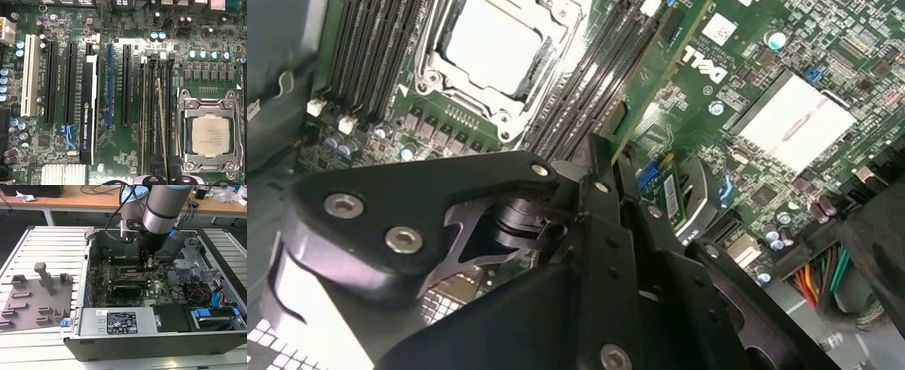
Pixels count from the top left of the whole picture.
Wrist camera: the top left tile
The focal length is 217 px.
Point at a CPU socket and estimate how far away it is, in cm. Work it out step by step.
Position in the image: (207, 134)
Edge pixels: (208, 171), (211, 98)
Size in pixels = √((211 - 208)² + (171 - 98)²) = 73 px
Real size ≈ 8.2 cm
Distance = focal length × real size / size in pixels = 217 × 8.2 / 73 = 24.4 cm
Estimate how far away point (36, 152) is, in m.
0.23
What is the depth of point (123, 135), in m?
0.24
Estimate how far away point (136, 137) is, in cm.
24.2
